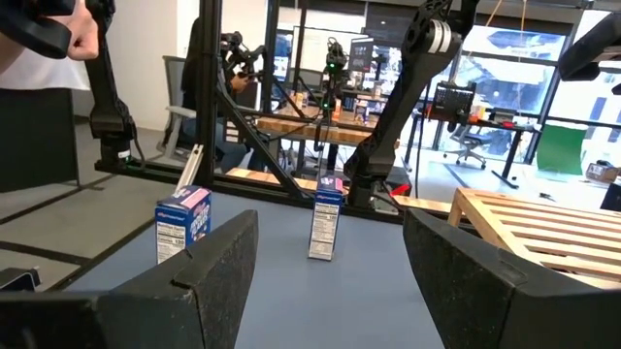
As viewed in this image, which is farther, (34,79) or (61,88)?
(61,88)

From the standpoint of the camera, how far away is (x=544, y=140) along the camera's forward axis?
3640 mm

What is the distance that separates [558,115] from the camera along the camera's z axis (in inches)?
145.29

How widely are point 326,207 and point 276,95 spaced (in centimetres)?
191.8

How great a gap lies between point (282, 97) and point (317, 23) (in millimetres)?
1995

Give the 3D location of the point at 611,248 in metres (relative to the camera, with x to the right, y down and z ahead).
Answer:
(0.291, 0.074, 0.298)

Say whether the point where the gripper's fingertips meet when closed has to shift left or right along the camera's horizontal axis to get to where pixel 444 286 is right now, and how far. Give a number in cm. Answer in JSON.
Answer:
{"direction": "right", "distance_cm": 2.5}

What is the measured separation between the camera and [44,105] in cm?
232.2

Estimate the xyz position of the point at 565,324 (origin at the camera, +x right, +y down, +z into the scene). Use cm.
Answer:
(4.0, 2.3, 4.8)

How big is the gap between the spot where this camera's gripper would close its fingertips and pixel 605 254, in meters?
0.32

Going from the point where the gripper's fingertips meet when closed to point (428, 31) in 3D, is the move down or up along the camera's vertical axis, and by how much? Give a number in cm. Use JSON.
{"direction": "up", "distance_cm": 22.9}

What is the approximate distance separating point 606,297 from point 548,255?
28.9 centimetres

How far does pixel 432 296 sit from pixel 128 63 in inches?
173.05

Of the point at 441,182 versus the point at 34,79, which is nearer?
the point at 34,79

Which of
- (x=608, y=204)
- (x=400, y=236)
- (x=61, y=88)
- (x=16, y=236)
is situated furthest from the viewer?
(x=608, y=204)

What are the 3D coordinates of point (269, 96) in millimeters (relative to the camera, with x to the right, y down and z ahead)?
(-231, -450, 1883)

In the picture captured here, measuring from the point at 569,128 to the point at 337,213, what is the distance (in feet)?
14.04

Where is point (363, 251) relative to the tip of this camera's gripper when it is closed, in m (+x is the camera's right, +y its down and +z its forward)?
(0.088, 0.124, 0.453)

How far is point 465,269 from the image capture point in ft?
0.24

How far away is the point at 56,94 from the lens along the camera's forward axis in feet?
7.81

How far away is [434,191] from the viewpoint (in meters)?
2.97

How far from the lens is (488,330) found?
0.213 ft

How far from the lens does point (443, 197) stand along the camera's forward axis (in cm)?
284.7

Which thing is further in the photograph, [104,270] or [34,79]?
[34,79]

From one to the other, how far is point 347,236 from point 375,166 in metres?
0.15

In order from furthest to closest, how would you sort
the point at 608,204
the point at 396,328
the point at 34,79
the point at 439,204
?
the point at 608,204, the point at 34,79, the point at 439,204, the point at 396,328

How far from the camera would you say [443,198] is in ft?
9.26
